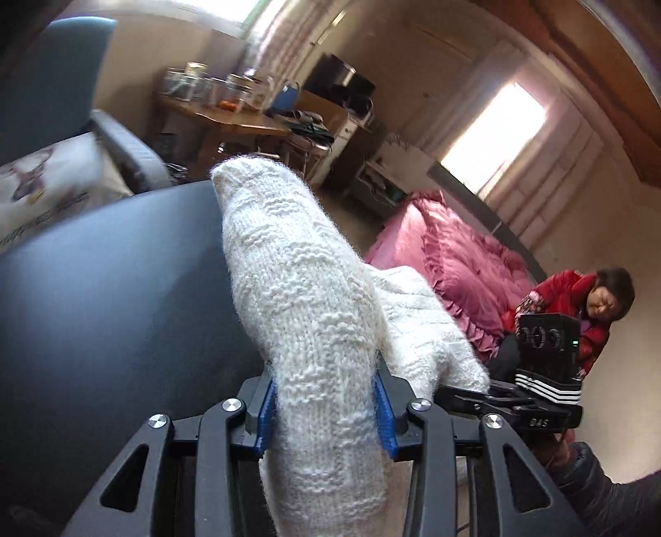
- pixel 241,243 depth estimate: 0.12 m
- sensor-to-pixel 303,291 distance: 0.11 m
- sensor-to-pixel 165,330 distance: 0.22 m
- pixel 439,150 or pixel 348,102 farther away: pixel 439,150
- which farther pixel 294,93 or pixel 445,181: pixel 445,181
- distance pixel 303,291 to pixel 445,181: 2.74 m
